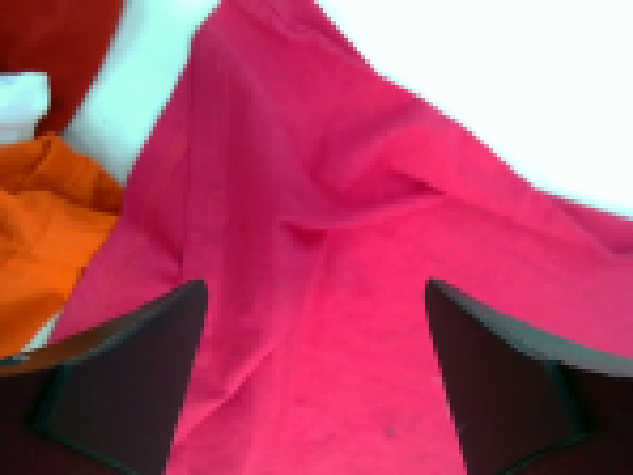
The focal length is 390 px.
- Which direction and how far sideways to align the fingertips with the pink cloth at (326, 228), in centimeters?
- right 0.6cm
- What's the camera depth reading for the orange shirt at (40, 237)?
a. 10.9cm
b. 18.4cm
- b
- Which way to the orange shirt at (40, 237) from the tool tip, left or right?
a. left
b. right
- a
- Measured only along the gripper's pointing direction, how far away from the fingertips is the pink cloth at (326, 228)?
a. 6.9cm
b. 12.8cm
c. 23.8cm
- a
